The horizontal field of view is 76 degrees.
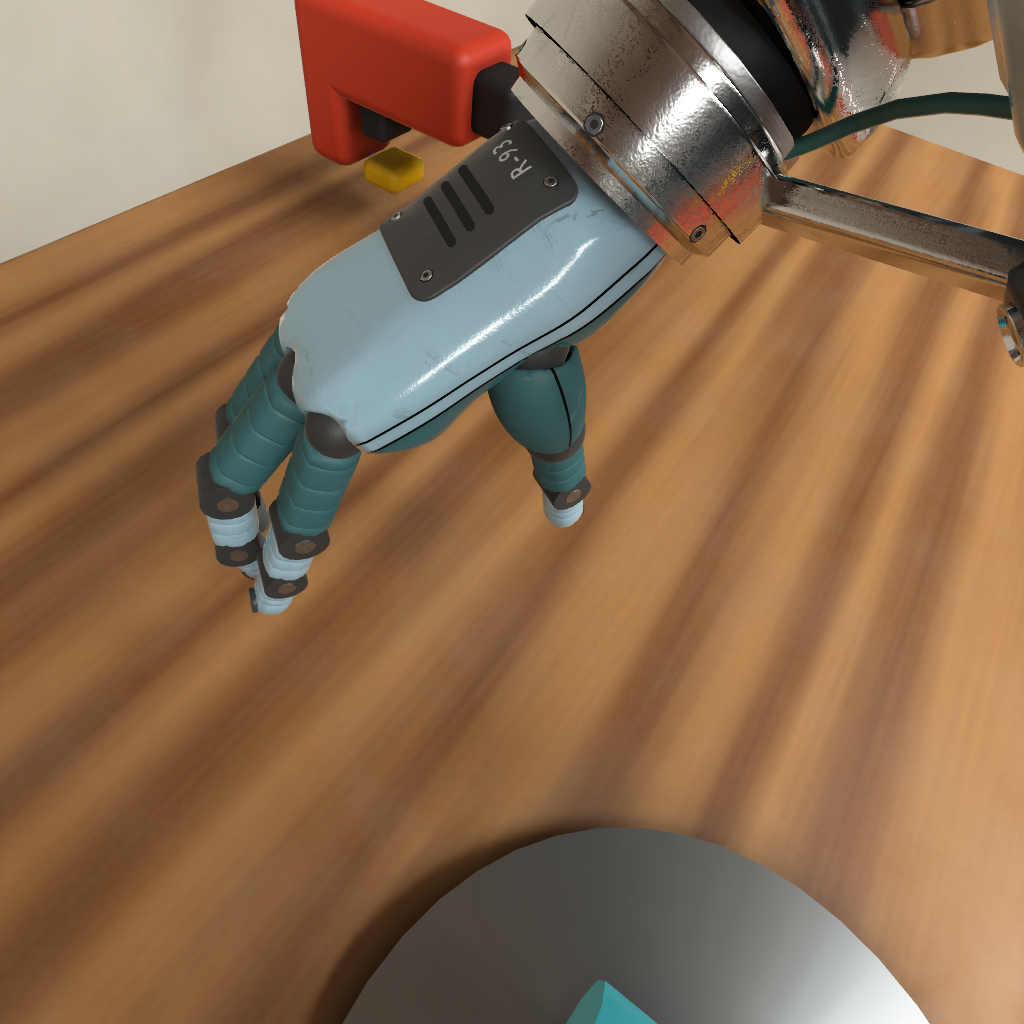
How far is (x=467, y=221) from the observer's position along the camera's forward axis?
0.446 feet

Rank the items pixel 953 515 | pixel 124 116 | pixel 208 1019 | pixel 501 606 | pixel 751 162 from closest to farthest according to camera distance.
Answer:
pixel 751 162 < pixel 208 1019 < pixel 501 606 < pixel 953 515 < pixel 124 116

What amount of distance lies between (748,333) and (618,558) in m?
0.186

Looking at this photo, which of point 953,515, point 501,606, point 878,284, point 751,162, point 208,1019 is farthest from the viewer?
point 878,284

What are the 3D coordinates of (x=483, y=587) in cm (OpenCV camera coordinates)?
(-1.1, 3.0, 25.9)

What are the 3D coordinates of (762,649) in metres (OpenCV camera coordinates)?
(0.098, 0.054, 0.256)

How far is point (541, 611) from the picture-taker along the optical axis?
0.255 m

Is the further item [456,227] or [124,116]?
[124,116]

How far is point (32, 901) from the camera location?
7.20 inches

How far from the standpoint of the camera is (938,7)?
4.87 inches

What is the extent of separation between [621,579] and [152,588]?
180mm

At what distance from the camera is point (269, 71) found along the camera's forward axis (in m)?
0.957

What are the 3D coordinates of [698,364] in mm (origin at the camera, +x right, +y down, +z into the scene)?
(102, -80, 357)

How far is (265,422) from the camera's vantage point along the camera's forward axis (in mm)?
156

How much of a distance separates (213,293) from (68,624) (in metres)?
0.195

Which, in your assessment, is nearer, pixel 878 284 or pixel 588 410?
pixel 588 410

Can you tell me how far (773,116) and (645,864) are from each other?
0.193 m

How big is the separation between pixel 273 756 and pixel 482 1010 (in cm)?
9.6

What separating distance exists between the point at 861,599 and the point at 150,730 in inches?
10.80

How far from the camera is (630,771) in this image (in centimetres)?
22.2

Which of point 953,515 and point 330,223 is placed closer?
point 953,515

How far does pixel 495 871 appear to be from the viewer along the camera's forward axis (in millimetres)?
190

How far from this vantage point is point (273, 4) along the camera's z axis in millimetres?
910
